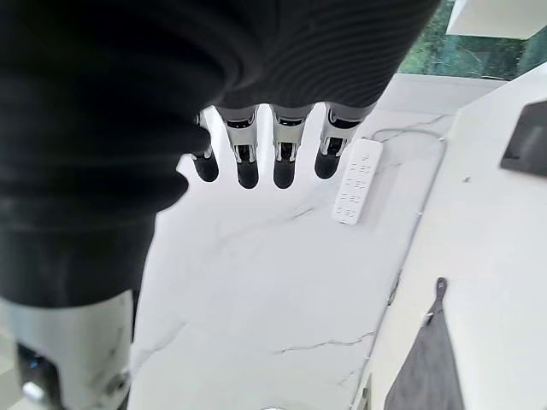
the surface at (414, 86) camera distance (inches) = 27.3
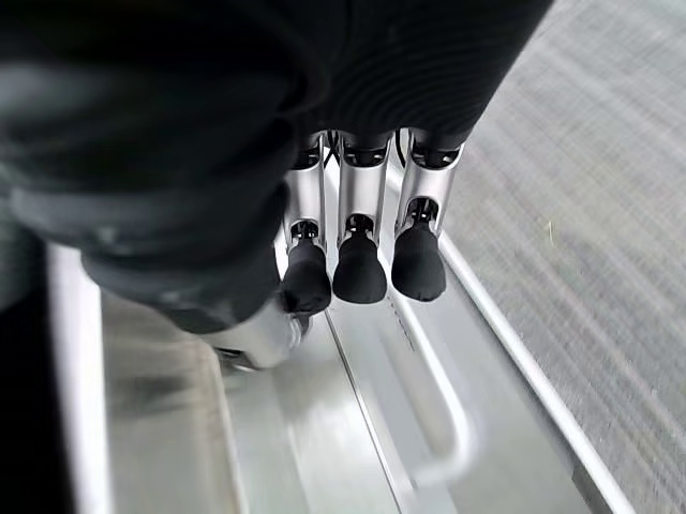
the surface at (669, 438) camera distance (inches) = 16.9
